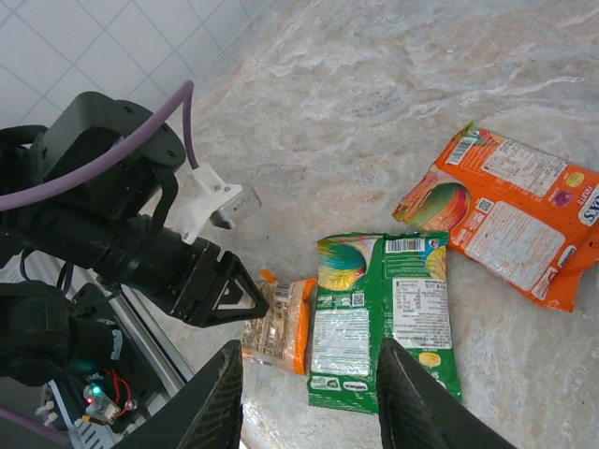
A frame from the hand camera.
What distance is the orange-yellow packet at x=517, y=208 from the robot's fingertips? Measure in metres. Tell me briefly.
approx 0.302 m
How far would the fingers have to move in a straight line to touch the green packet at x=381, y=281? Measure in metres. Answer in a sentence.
I'd put it at 0.253 m.
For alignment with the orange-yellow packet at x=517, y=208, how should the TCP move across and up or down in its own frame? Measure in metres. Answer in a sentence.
Go 0.186 m right and 0.056 m down.
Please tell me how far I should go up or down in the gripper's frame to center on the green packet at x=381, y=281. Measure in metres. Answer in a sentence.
You'd move 0.121 m down.
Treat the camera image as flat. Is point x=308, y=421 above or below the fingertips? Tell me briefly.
In the camera image, point x=308, y=421 is below the fingertips.
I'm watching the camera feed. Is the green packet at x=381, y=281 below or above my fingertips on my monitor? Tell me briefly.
The green packet at x=381, y=281 appears above the fingertips in the picture.
